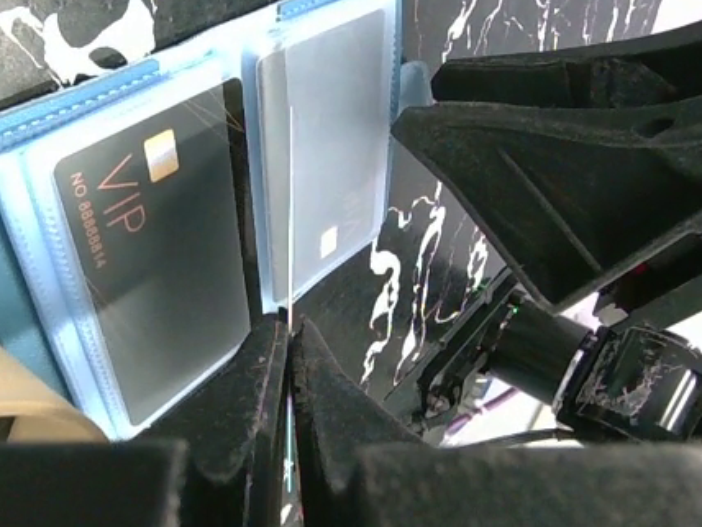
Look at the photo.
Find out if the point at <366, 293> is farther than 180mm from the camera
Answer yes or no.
yes
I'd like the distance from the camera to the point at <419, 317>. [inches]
approx. 14.1in
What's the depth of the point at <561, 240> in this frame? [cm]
approx. 20.9cm
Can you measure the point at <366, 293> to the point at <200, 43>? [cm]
approx. 16.0cm
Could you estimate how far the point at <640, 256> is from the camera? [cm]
approx. 18.8cm
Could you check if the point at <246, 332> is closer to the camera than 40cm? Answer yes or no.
yes
